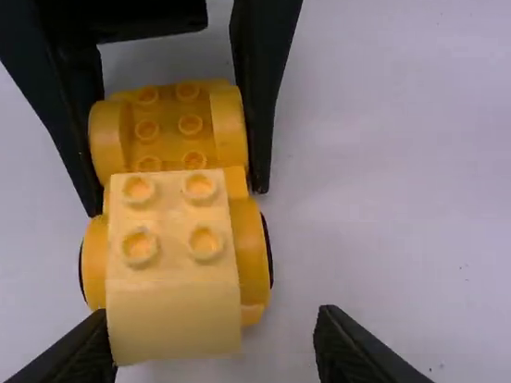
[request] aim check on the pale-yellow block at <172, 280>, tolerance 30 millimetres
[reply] Yes
